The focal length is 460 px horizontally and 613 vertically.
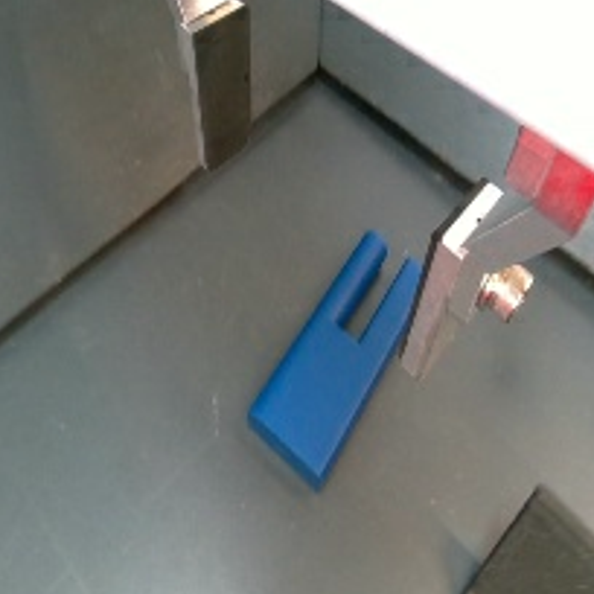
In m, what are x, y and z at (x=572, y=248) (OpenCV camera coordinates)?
(0.147, -0.019, 0.247)

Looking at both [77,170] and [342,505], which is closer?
[342,505]

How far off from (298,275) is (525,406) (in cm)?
12.1

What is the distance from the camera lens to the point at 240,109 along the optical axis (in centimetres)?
17.0

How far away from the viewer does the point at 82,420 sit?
199mm

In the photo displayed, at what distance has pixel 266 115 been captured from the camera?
29.7 cm

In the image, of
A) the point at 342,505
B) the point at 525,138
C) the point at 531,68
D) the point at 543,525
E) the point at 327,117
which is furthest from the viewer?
the point at 327,117

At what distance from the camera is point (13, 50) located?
8.15 inches

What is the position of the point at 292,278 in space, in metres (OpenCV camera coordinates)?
(-0.002, -0.007, 0.243)

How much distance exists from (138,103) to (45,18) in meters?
0.049

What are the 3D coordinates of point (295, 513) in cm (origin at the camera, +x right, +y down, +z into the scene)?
(-0.1, 6.8, 18.7)

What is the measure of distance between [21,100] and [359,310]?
178 millimetres

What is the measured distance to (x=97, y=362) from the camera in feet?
0.697

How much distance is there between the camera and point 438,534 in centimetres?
18.7

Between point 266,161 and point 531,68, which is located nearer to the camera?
point 531,68

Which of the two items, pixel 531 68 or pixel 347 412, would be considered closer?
pixel 531 68

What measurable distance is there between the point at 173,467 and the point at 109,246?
0.340ft

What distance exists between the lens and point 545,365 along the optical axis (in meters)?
0.228

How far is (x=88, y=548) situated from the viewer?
0.175 metres

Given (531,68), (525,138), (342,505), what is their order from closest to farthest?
(531,68) < (525,138) < (342,505)

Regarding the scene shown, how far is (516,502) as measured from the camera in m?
0.196

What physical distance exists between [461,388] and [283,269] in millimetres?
100

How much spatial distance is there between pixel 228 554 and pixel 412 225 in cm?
16.7
